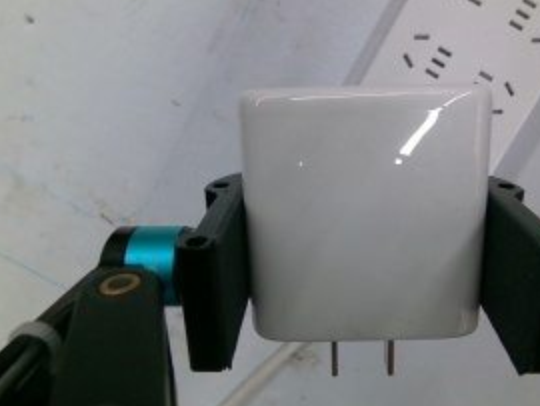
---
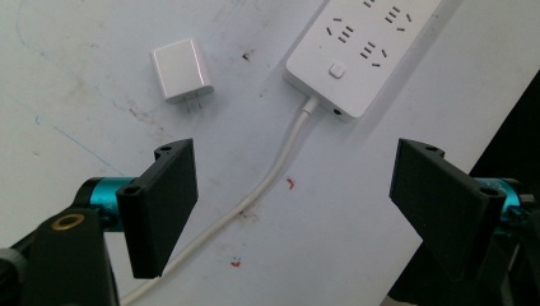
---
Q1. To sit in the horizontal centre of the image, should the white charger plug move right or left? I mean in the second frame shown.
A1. right

